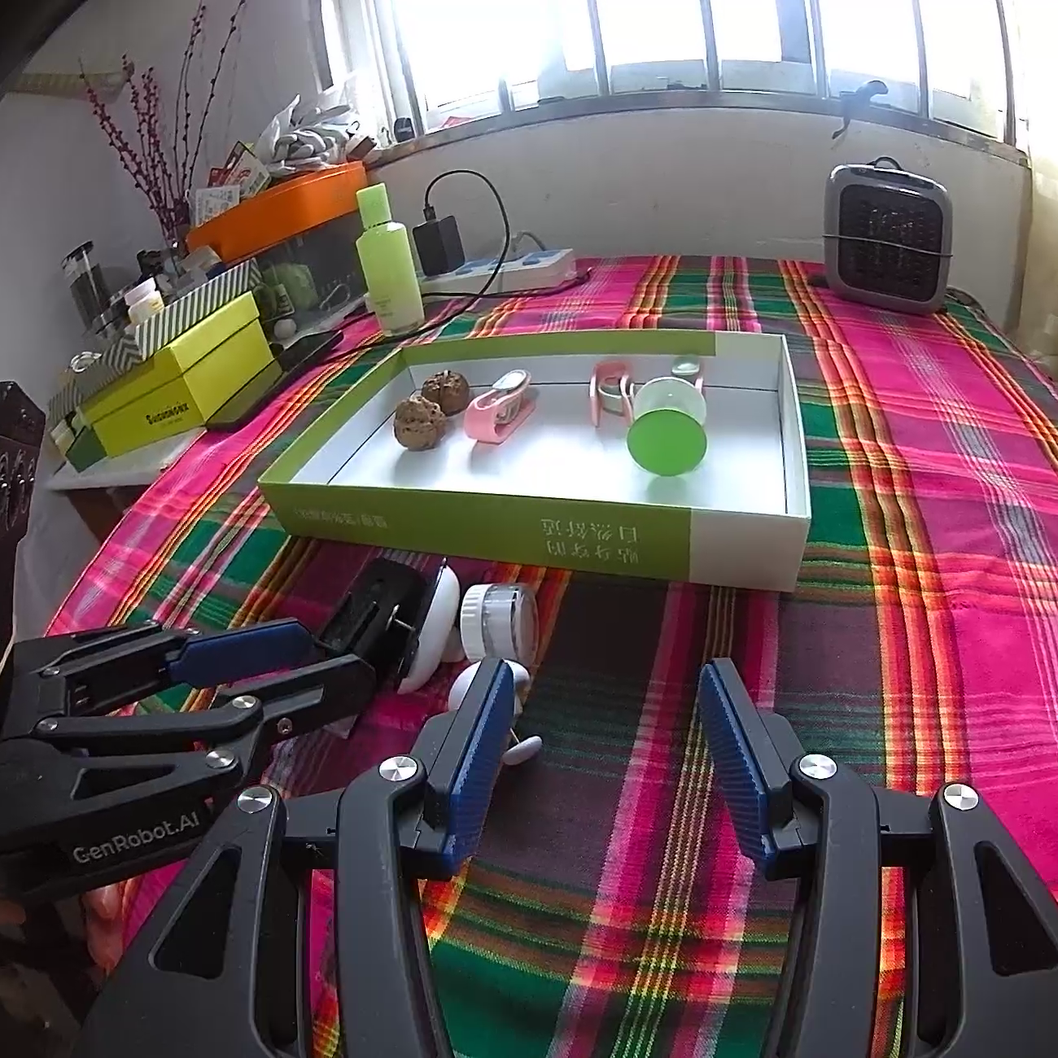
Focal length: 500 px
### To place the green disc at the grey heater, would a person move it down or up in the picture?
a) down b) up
b)

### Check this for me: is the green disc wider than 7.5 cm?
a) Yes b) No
b)

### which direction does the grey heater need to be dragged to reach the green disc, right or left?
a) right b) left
b)

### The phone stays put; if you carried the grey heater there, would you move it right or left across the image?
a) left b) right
a)

